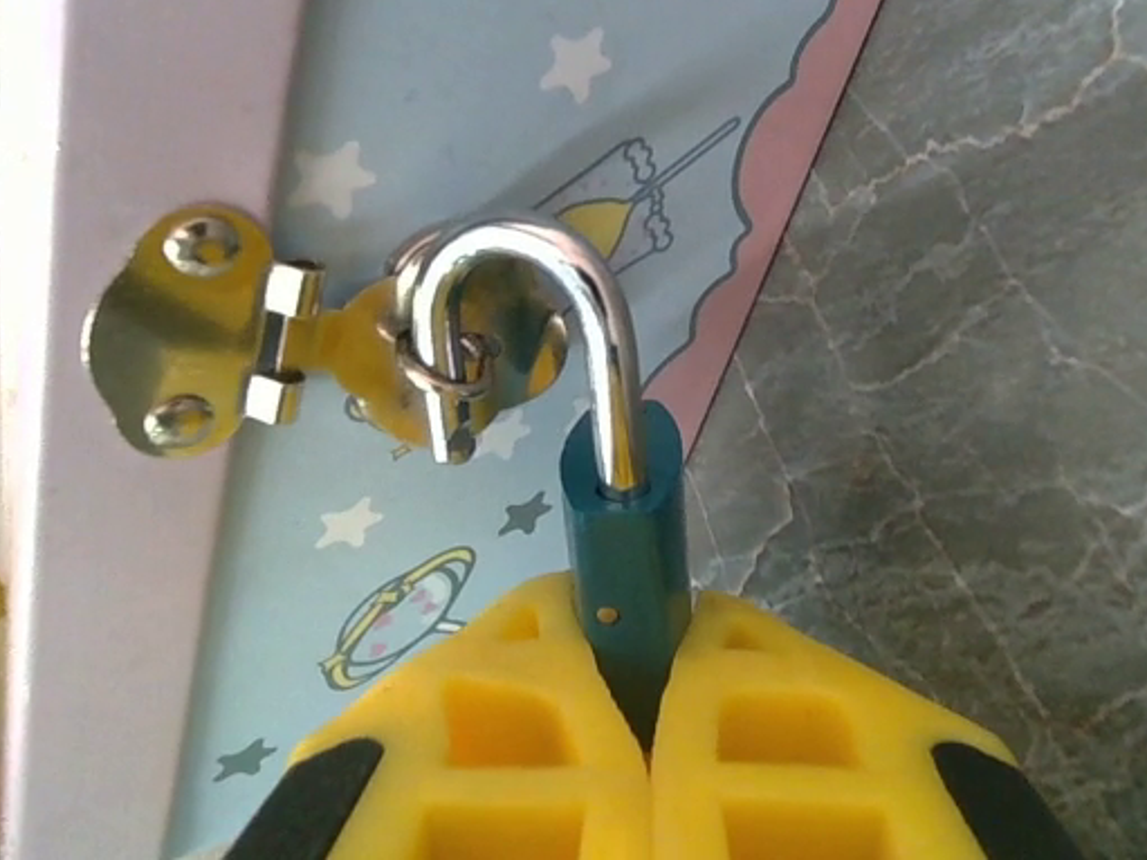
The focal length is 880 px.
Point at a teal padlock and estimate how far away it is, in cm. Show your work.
Pixel: (620, 542)
Edge pixels: (576, 579), (688, 572)
Size in the image = sqrt((688 - 576)**2 + (579 - 572)**2) = 112 px
Physical size ~ 1.0 cm
Depth = focal length * physical size / size in the image = 880 * 1.0 / 112 = 7.9 cm
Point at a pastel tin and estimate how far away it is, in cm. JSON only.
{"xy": [490, 30], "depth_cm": 7.3}
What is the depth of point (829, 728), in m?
0.07
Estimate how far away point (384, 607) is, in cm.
10.3
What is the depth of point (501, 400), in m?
0.09
